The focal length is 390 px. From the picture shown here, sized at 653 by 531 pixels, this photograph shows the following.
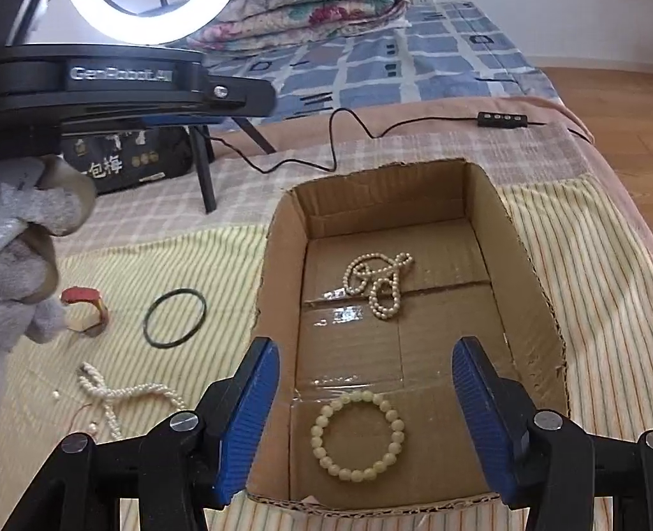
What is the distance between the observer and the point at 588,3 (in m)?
1.063

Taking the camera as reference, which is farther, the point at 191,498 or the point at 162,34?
the point at 162,34

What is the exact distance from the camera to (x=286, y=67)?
86.8 cm

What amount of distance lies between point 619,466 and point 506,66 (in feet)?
2.610

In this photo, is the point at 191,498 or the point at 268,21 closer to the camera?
the point at 191,498

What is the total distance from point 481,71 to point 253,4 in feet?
2.355

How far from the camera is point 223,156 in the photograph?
0.562 meters

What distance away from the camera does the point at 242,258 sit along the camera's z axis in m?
0.382

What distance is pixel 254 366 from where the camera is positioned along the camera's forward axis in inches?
3.98

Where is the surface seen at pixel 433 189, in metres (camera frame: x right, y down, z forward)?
(0.092, -0.065, 0.328)

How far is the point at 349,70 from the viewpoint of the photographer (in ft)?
2.539

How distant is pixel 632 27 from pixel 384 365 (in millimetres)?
1834

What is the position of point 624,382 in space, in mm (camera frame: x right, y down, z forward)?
(200, 84, 203)

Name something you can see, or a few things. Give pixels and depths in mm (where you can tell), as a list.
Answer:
- thin black ring bangle (176,319)
- red-and-tan cuff (87,311)
- striped yellow blanket (616,279): 255 mm
- pearl necklace (381,281)
- open cardboard box (533,266)

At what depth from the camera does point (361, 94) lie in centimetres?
64.7

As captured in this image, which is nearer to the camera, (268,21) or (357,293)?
(357,293)

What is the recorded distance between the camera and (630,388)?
198 mm

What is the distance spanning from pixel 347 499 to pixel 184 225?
1.195 ft
